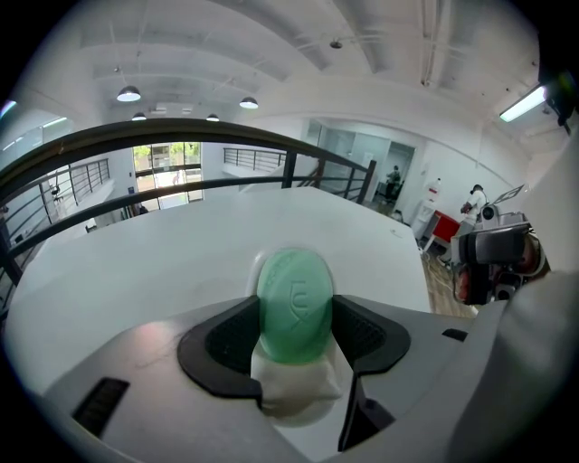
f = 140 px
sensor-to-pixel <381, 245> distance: 0.4 metres.
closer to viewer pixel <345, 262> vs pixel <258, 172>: Pixel <345, 262>.
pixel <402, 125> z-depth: 2.2 metres.
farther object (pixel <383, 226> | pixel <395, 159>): Pixel <395, 159>.
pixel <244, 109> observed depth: 4.8 metres.
